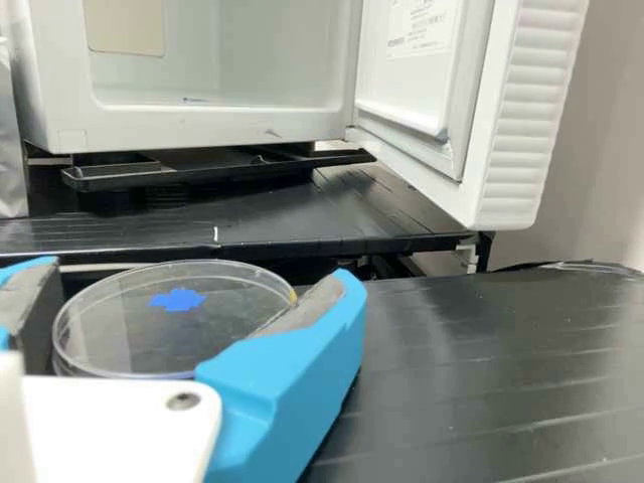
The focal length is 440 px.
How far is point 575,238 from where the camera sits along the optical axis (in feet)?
1.04

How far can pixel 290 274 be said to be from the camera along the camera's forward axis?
1.025 feet

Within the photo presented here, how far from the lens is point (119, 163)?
0.38m

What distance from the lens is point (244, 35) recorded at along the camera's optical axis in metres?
0.60

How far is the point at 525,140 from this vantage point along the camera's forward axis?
211mm

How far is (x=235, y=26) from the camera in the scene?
0.60m

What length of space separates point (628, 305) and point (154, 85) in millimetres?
602

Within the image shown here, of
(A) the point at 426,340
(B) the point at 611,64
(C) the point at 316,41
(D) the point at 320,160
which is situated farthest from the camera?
(C) the point at 316,41

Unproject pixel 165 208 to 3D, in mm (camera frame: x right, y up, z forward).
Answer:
(-127, 26, 350)

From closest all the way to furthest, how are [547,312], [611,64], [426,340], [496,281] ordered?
1. [426,340]
2. [547,312]
3. [496,281]
4. [611,64]

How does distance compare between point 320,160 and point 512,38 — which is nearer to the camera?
point 512,38

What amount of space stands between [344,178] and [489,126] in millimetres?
272

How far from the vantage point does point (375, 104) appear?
410 mm

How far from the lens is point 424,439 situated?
13.3cm

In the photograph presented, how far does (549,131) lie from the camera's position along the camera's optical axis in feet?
0.69

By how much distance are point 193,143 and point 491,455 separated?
350 millimetres

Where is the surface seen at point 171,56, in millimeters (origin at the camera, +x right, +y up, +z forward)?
(-212, 254, 611)

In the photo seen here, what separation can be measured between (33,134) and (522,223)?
34.7cm

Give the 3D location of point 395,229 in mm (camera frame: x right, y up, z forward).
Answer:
(52, 8, 325)

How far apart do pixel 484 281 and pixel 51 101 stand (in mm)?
316

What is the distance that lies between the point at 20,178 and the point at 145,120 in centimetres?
10.1

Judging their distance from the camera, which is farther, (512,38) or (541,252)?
(541,252)

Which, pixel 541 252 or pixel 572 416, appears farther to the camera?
pixel 541 252
